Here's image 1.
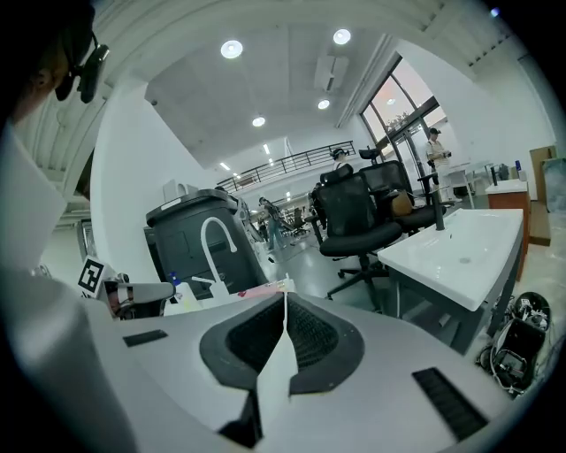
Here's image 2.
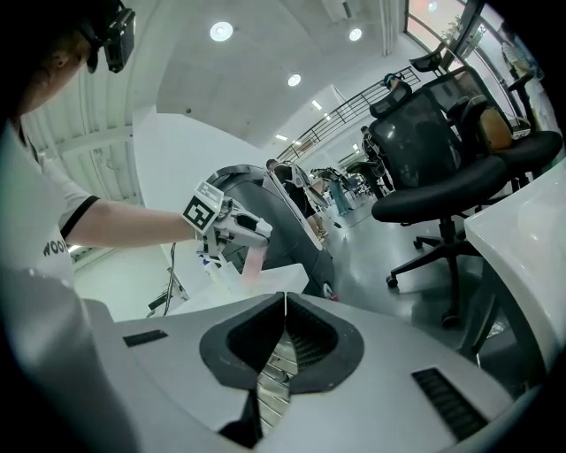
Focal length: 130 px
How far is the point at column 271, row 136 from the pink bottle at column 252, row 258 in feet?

22 feet or so.

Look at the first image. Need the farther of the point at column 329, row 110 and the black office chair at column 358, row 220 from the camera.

The point at column 329, row 110 sits farther back.

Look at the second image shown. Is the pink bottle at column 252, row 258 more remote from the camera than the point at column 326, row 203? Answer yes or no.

No

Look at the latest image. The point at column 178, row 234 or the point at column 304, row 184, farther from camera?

The point at column 304, row 184, it's more distant.

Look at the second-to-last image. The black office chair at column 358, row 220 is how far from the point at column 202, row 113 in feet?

I get 19 feet.

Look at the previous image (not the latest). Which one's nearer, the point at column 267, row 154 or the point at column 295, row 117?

The closer one is the point at column 295, row 117.

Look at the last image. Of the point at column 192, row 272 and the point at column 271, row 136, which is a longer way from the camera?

I think the point at column 271, row 136.

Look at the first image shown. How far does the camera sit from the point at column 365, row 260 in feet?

Maybe 3 feet.

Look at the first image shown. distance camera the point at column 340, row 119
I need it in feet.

16 feet, roughly.

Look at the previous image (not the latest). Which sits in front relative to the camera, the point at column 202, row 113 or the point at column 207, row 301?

The point at column 207, row 301, by the look of it.

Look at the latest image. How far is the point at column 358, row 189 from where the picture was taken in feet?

Depth: 15 feet.

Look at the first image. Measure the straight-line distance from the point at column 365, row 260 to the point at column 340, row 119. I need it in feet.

Best guess: 23 feet.

